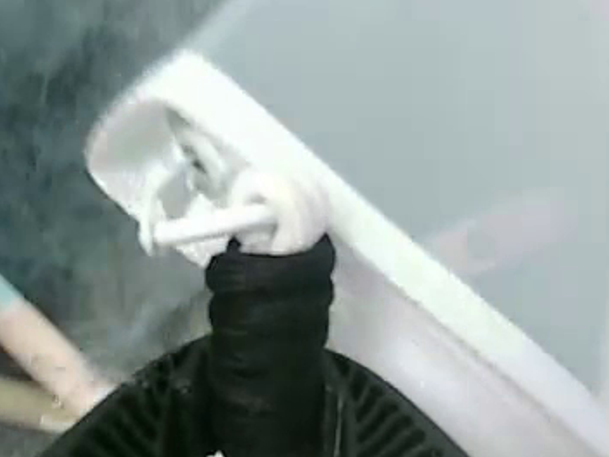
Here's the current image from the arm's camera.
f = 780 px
<question>Nearer to camera: the spot at x=331, y=360, or the spot at x=12, y=63?</question>
<answer>the spot at x=331, y=360</answer>
<question>I'd like the distance from the camera to the spot at x=211, y=452. Roughly is fine.</question>
<answer>0.12 m</answer>
<question>What's the camera depth reading for the spot at x=232, y=326? Roughly is fine.</question>
<answer>0.11 m</answer>
<question>If I'm looking through this camera, how far away is the spot at x=312, y=414? Roughly is fine.</question>
<answer>0.12 m</answer>
<question>So how far away from us is the spot at x=165, y=383 in this picture? Roughly is fine.</question>
<answer>0.12 m</answer>
<question>Tell me the distance between the spot at x=12, y=63 and the spot at x=165, y=383. Roughly is fine.</question>
<answer>0.17 m</answer>
<question>Tell me the distance between the spot at x=2, y=308 and the spot at x=211, y=452. Roughly is fine.</question>
<answer>0.13 m</answer>
